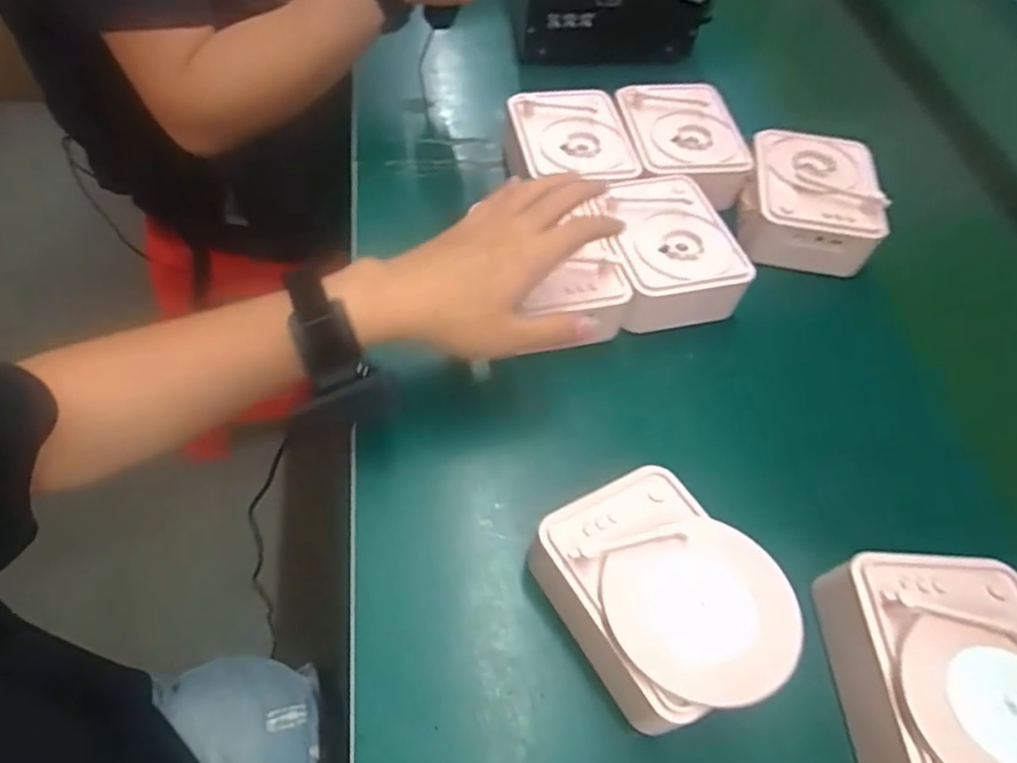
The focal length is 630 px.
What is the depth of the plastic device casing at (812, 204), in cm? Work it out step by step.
Endpoints: (737, 206), (888, 206)
Real size ≈ 13.0 cm
Size in the image = 888 - 737 = 151 px
Distance = focal length · real size / size in the image = 630 · 13.0 / 151 = 54.2 cm
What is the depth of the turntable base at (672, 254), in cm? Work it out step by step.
Endpoints: (681, 176), (681, 328)
Real size ≈ 12.3 cm
Size in the image = 328 - 176 = 152 px
Distance = focal length · real size / size in the image = 630 · 12.3 / 152 = 51.0 cm
